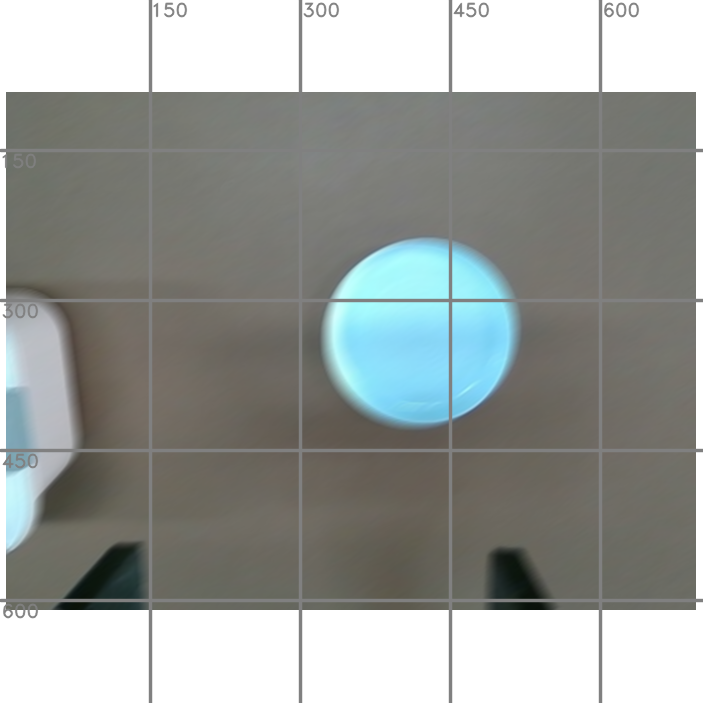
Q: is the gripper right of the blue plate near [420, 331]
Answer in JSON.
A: {"answer": false}
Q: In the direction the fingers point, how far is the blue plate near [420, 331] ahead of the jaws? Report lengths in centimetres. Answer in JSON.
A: {"answer_cm": 43.0}
